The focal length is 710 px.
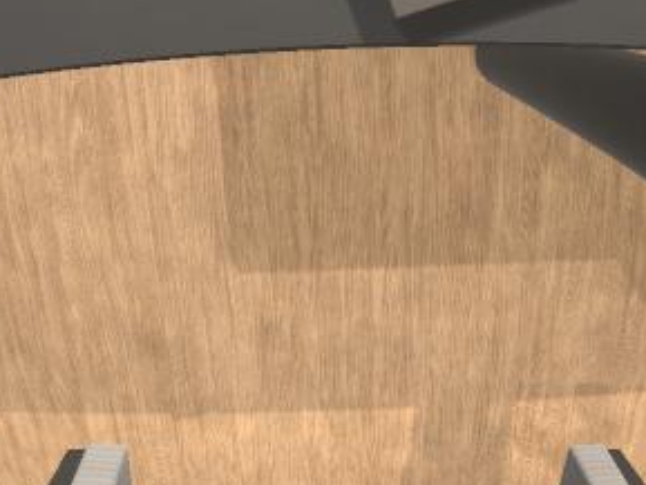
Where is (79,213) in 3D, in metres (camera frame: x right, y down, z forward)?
(-0.349, -0.043, 0.983)

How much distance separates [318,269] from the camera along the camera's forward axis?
1.019 meters

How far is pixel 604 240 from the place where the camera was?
101.0cm

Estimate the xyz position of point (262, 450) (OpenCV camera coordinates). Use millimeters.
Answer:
(-96, 340, 1130)

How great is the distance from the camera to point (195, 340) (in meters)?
1.057

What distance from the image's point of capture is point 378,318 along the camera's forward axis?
3.438 feet

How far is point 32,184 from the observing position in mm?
966

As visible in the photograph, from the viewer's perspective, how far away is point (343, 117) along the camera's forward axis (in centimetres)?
94.3

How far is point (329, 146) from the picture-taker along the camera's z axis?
3.139 ft

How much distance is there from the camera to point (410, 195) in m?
0.983

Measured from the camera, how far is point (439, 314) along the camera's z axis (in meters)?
1.047
